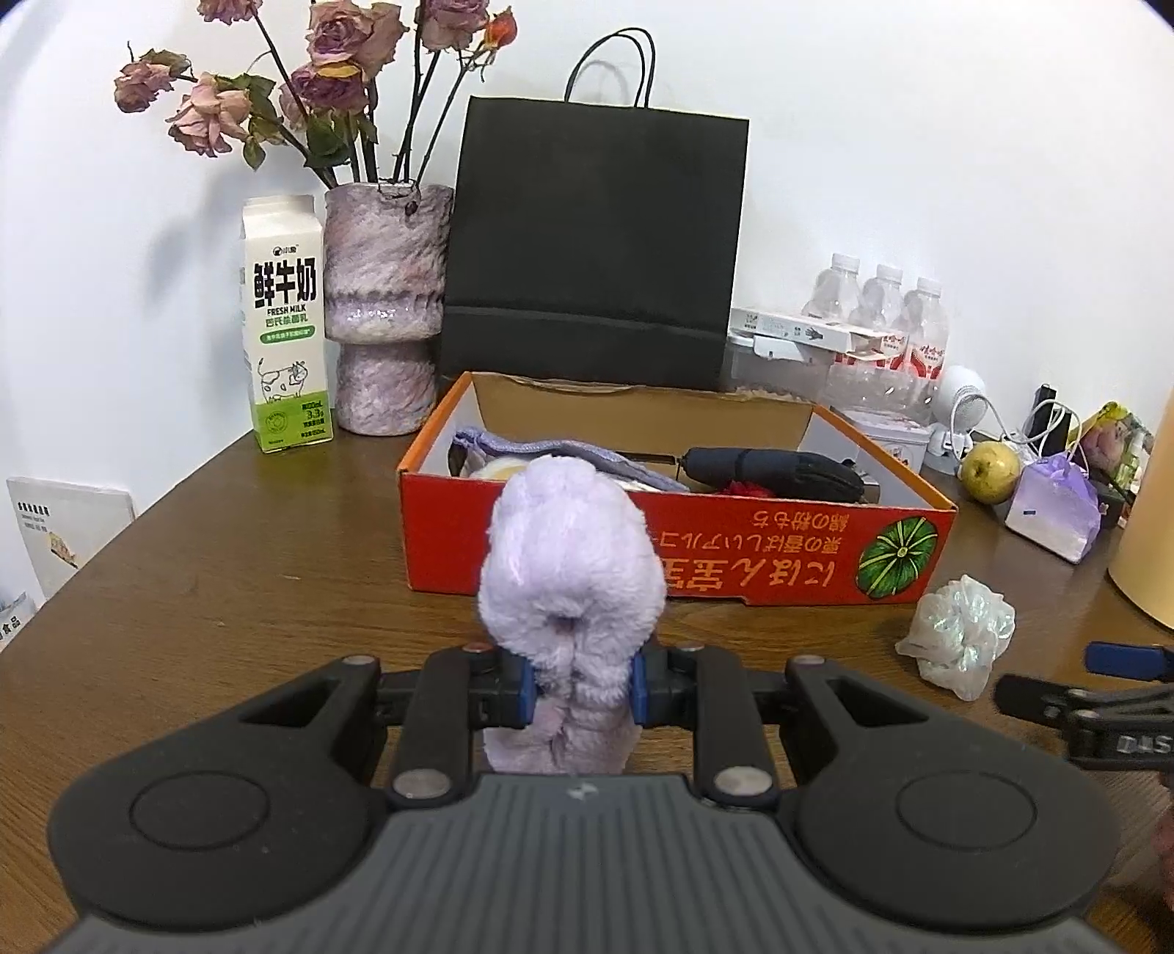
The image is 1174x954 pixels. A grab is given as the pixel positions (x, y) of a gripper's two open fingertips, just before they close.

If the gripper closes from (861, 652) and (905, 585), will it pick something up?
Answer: No

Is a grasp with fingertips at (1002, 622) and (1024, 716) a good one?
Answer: No

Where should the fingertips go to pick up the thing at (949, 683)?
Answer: [[894, 625], [1010, 659]]

